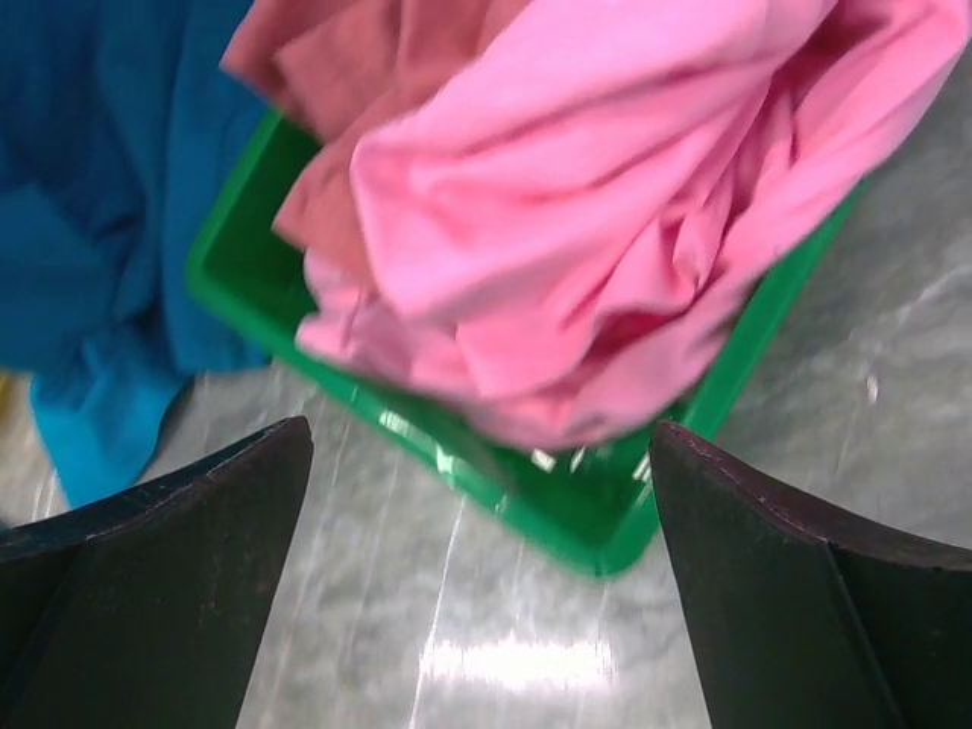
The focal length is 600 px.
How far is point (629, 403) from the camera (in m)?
0.22
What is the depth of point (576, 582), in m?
0.26
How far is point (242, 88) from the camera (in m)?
0.33
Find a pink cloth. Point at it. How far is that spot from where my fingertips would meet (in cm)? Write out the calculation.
Where the fingertips would meet: pixel (476, 435), depth ≈ 14.9 cm
Pink cloth: pixel (574, 216), depth ≈ 20.8 cm
Ahead = object depth − fingertip depth = 20.8 − 14.9 = 5.9 cm
Right of the fingertips ≈ 3.2 cm
Down from the fingertips ≈ -6.9 cm
Distance = √(ahead² + right² + down²) = √(5.9² + 3.2² + (-6.9)²) = 9.6 cm
